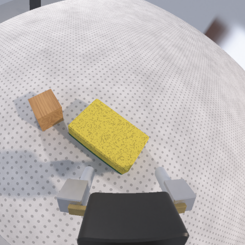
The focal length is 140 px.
Give the end-effector-frame move to the sponge seen at (108,136), all three parts.
Answer:
left 2.2 cm, up 4.2 cm, forward 2.7 cm
Before approaching the cube seen at (46,109), how far must I move horizontally and vertically to be lined up?
Answer:
left 10.8 cm, up 8.2 cm
What's the approach distance from the fingertips to the cube seen at (46,109)?
Answer:
~1.5 cm
